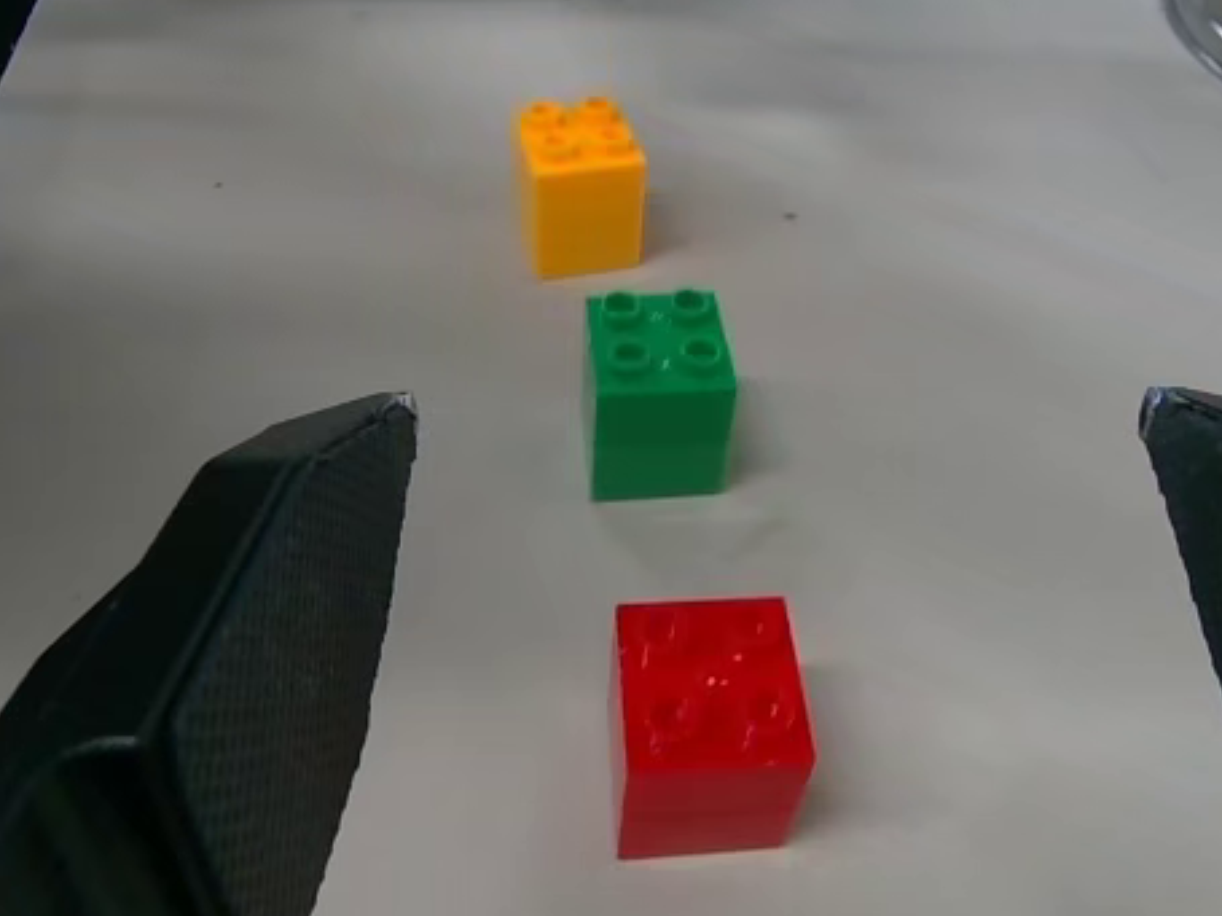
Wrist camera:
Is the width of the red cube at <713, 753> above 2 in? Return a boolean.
false

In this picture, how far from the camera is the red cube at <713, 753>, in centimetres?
17.1 cm

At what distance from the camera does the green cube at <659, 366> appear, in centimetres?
23.0 cm

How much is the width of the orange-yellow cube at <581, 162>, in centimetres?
3.3 cm

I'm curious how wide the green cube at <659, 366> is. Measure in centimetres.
3.2 cm

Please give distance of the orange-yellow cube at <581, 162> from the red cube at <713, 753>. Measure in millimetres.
158 mm

